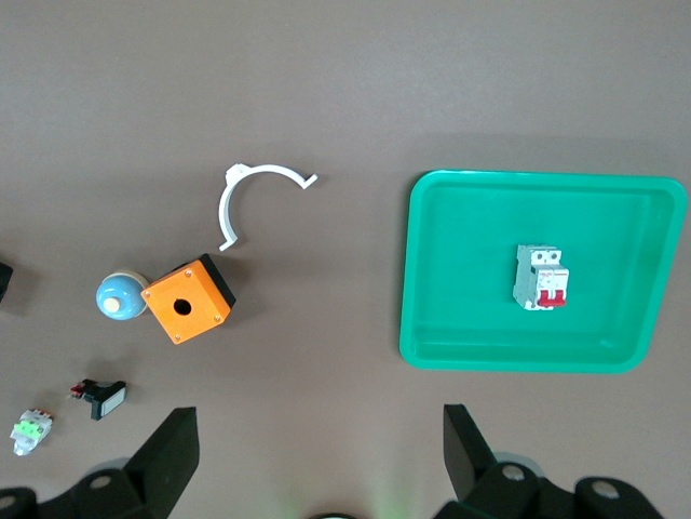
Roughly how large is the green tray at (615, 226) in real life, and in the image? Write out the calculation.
True span ≈ 33.0 cm
Edge pixels: (405, 268), (666, 276)
Span in pixels = √((666 − 405)² + (276 − 268)²) = 261 px
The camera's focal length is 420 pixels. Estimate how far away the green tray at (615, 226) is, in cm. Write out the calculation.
Depth = focal length × true span / span in pixels = 420 × 33.0 / 261 = 53.1 cm
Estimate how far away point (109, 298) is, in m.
0.516
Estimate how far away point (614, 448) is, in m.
0.633
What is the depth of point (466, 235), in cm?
53.2
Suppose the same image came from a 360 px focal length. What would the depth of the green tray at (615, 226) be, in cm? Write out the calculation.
Depth = focal length × true span / span in pixels = 360 × 33.0 / 261 = 45.5 cm
